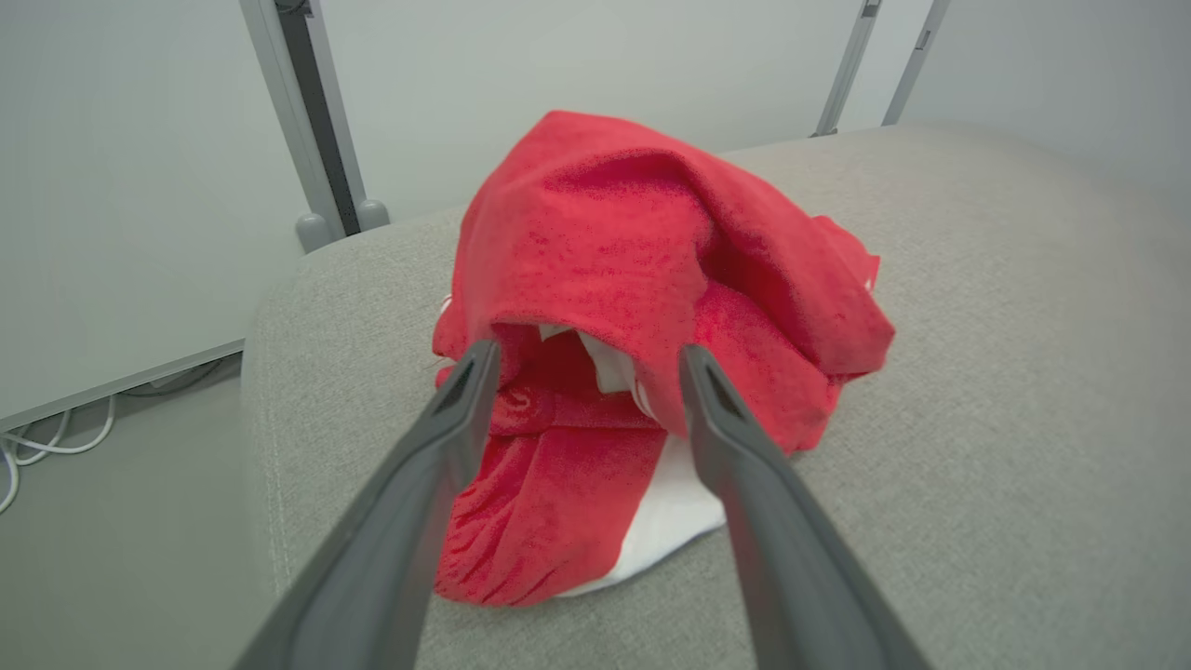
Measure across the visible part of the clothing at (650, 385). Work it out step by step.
Physical span ≈ 14.2 cm
Edge pixels: (599, 585), (709, 156)
Span in the image = √((709 - 599)² + (585 - 156)²) = 443 px
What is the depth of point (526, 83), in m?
0.661
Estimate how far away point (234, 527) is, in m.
0.525
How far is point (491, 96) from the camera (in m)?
0.646
